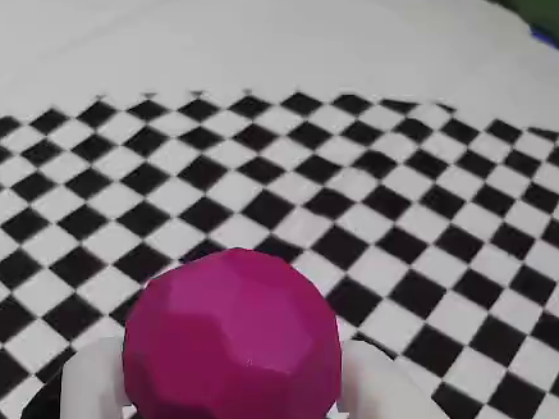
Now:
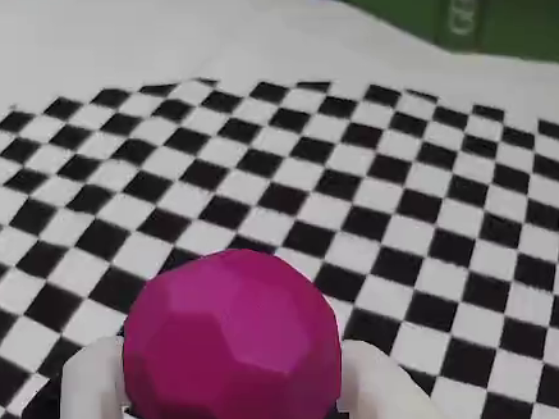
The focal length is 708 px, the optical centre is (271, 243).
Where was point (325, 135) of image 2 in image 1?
[553, 185]
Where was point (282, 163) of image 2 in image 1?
[513, 205]
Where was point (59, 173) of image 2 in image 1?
[297, 170]
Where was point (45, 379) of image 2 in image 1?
hidden
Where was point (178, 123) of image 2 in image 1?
[418, 145]
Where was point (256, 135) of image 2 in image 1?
[491, 172]
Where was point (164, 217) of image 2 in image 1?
[402, 236]
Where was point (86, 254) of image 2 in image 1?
[321, 259]
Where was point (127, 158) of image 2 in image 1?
[367, 169]
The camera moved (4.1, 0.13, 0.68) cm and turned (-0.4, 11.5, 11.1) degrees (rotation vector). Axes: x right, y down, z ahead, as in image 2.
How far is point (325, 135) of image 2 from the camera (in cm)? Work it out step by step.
Match in image 1: (553, 185)
Lens distortion: too large to triangulate
Depth ~ 35.9 cm
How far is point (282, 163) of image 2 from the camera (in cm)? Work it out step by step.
Match in image 1: (513, 205)
Lens distortion: too large to triangulate
Depth ~ 34.2 cm
